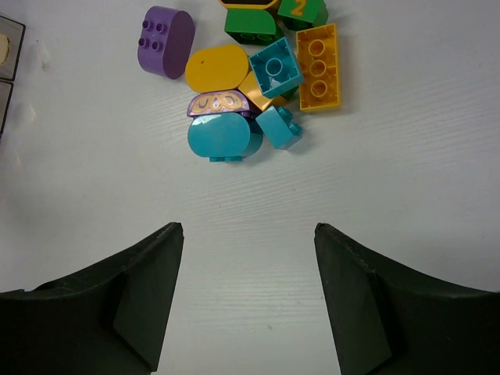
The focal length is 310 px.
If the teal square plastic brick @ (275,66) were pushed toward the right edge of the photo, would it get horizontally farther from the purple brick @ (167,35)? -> yes
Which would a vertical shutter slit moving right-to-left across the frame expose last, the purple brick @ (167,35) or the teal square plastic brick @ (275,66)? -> the purple brick
